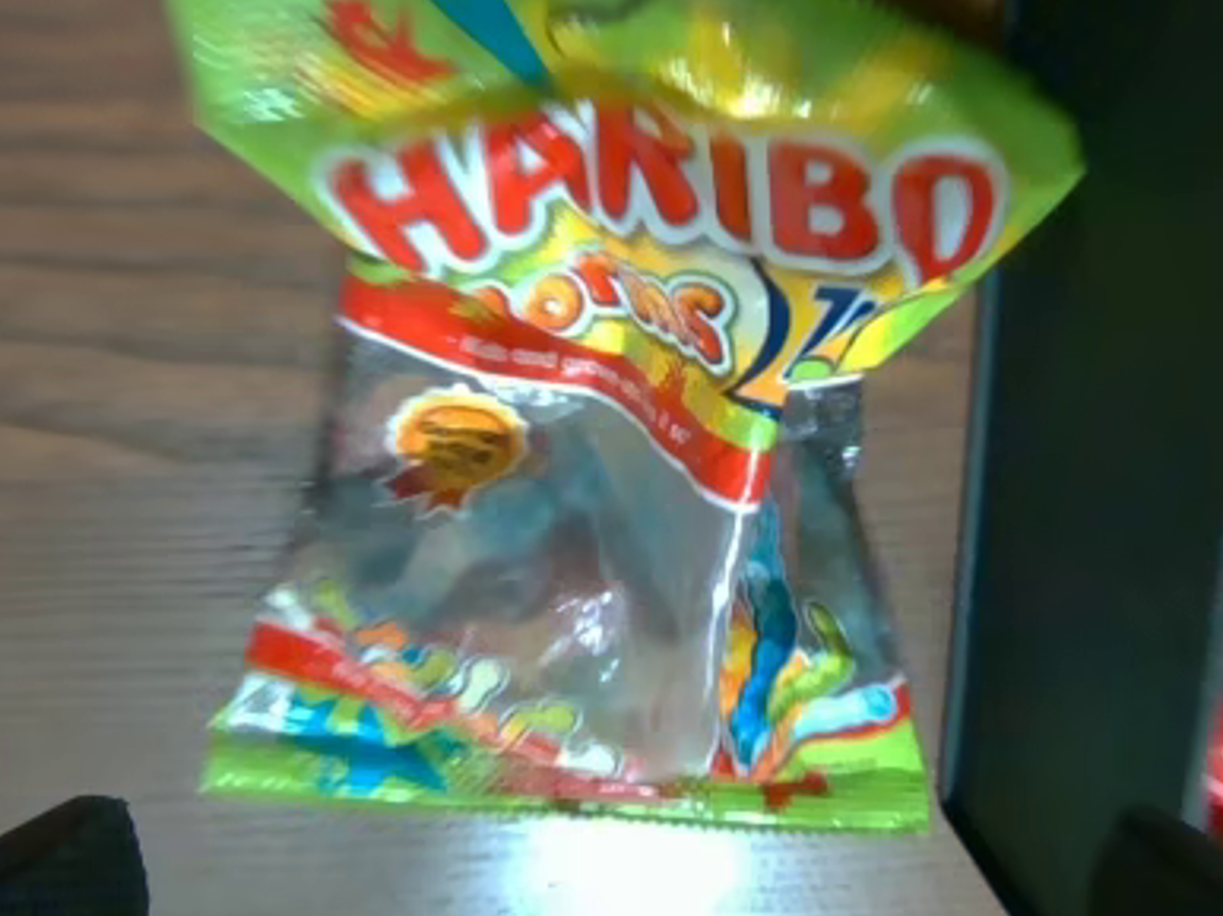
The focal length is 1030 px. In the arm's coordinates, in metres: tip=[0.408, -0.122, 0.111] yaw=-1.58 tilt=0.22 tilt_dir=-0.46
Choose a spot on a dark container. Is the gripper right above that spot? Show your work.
Dark container: pixel (1164, 11)
Spot straight below the gripper: (552, 551)
Offset right in the image ≈ 0.086 m
Offset up in the image ≈ 0.087 m
Image right, in the arm's axes = (cos(yaw), sin(yaw)) = (cos(-1.58), sin(-1.58)) = (-0.009, -1.000)
Image up, in the arm's axes = (-sin(yaw), cos(yaw)) = (1.000, -0.009)
Move = offset right × image right + offset up × image up = 0.086 × (-0.009, -1.000) + 0.087 × (1.000, -0.009) = (0.086, -0.087) m
Goal = tip + move = (0.408, -0.122) + (0.086, -0.087) = (0.494, -0.209) m
Distance to move = √(0.086² + (-0.087)²) = 0.122 m
Lined up (within 0.02 m)? 0.122 ≥ 0.02, so no
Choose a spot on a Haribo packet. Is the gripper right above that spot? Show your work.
Haribo packet: pixel (666, 175)
Spot straight below the gripper: (552, 551)
Offset right in the image ≈ 0.016 m
Offset up in the image ≈ 0.063 m
Image right, in the arm's axes = (cos(yaw), sin(yaw)) = (cos(-1.58), sin(-1.58)) = (-0.009, -1.000)
Image up, in the arm's axes = (-sin(yaw), cos(yaw)) = (1.000, -0.009)
Move = offset right × image right + offset up × image up = 0.016 × (-0.009, -1.000) + 0.063 × (1.000, -0.009) = (0.063, -0.017) m
Goal = tip + move = (0.408, -0.122) + (0.063, -0.017) = (0.471, -0.139) m
Distance to move = √(0.063² + (-0.017)²) = 0.065 m
Lined up (within 0.02 m)? 0.065 ≥ 0.02, so no
